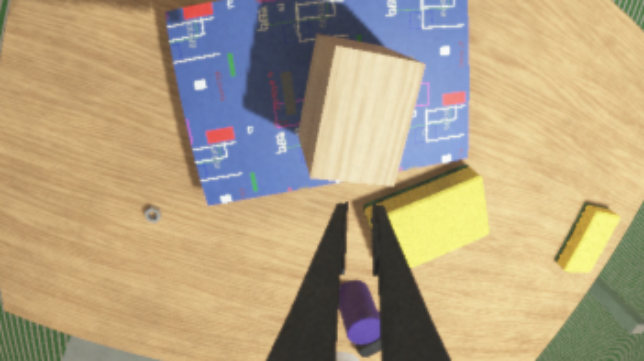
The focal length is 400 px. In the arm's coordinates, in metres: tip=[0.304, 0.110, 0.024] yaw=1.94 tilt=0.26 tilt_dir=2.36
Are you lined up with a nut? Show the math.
Nut: pixel (155, 209)
Going straight down, the gripper lands at: (324, 135)
Offset right in the image: about -0.126 m
Offset up in the image: about -0.094 m
Image right, in the arm's axes = (cos(yaw), sin(yaw)) = (cos(1.94), sin(1.94)) = (-0.361, 0.933)
Image up, in the arm's axes = (-sin(yaw), cos(yaw)) = (-0.933, -0.361)
Move = offset right * image right + offset up * image up = -0.126 * (-0.361, 0.933) + (-0.094) * (-0.933, -0.361) = (0.133, -0.084) m
New position = tip + move = (0.304, 0.110) + (0.133, -0.084) = (0.437, 0.026) m
Length of the move = sqrt(0.133^2 + (-0.084)^2) = 0.157 m
Lined up (within 0.02 m)? 0.157 >= 0.02, so no
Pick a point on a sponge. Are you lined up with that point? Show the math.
Sponge: pixel (437, 213)
Going straight down, the gripper lands at: (324, 135)
Offset right in the image: about 0.113 m
Offset up in the image: about -0.098 m
Image right, in the arm's axes = (cos(yaw), sin(yaw)) = (cos(1.94), sin(1.94)) = (-0.361, 0.933)
Image up, in the arm's axes = (-sin(yaw), cos(yaw)) = (-0.933, -0.361)
Move = offset right * image right + offset up * image up = 0.113 * (-0.361, 0.933) + (-0.098) * (-0.933, -0.361) = (0.051, 0.141) m
New position = tip + move = (0.304, 0.110) + (0.051, 0.141) = (0.355, 0.251) m
Length of the move = sqrt(0.051^2 + 0.141^2) = 0.150 m
Lined up (within 0.02 m)? 0.150 >= 0.02, so no
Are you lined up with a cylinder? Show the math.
Cylinder: pixel (358, 312)
Going straight down, the gripper lands at: (324, 135)
Offset right in the image: about 0.045 m
Offset up in the image: about -0.187 m
Image right, in the arm's axes = (cos(yaw), sin(yaw)) = (cos(1.94), sin(1.94)) = (-0.361, 0.933)
Image up, in the arm's axes = (-sin(yaw), cos(yaw)) = (-0.933, -0.361)
Move = offset right * image right + offset up * image up = 0.045 * (-0.361, 0.933) + (-0.187) * (-0.933, -0.361) = (0.158, 0.109) m
New position = tip + move = (0.304, 0.110) + (0.158, 0.109) = (0.462, 0.219) m
Length of the move = sqrt(0.158^2 + 0.109^2) = 0.192 m
Lined up (within 0.02 m)? 0.192 >= 0.02, so no
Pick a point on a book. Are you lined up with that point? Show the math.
Book: pixel (270, 63)
Going straight down, the gripper lands at: (324, 135)
Offset right in the image: about -0.027 m
Offset up in the image: about 0.028 m
Image right, in the arm's axes = (cos(yaw), sin(yaw)) = (cos(1.94), sin(1.94)) = (-0.361, 0.933)
Image up, in the arm's axes = (-sin(yaw), cos(yaw)) = (-0.933, -0.361)
Move = offset right * image right + offset up * image up = -0.027 * (-0.361, 0.933) + 0.028 * (-0.933, -0.361) = (-0.016, -0.035) m
New position = tip + move = (0.304, 0.110) + (-0.016, -0.035) = (0.288, 0.075) m
Length of the move = sqrt((-0.016)^2 + (-0.035)^2) = 0.038 m
Lined up (within 0.02 m)? 0.038 >= 0.02, so no
